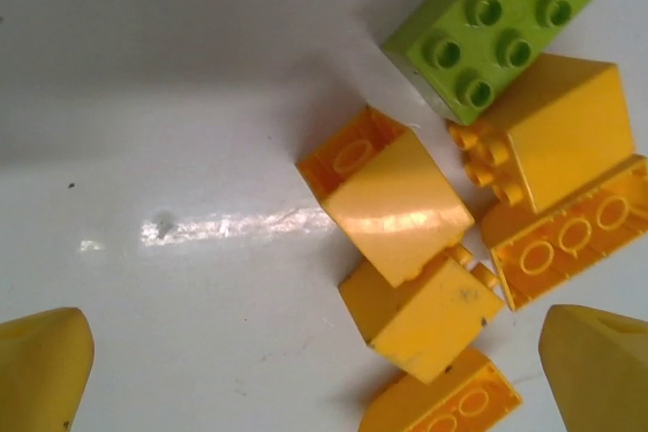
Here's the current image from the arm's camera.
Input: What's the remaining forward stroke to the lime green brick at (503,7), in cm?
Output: 6
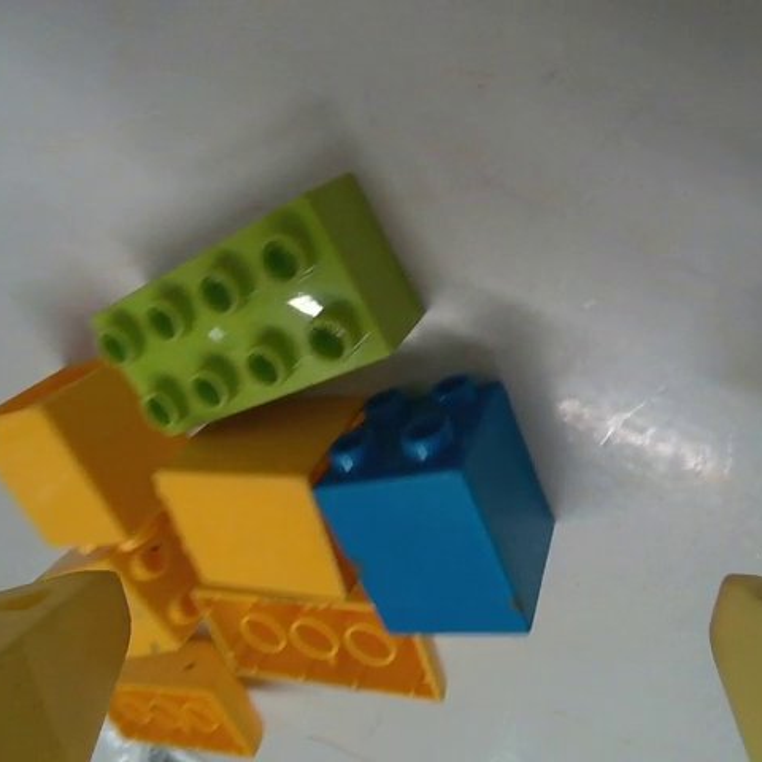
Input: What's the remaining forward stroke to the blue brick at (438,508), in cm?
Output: 2
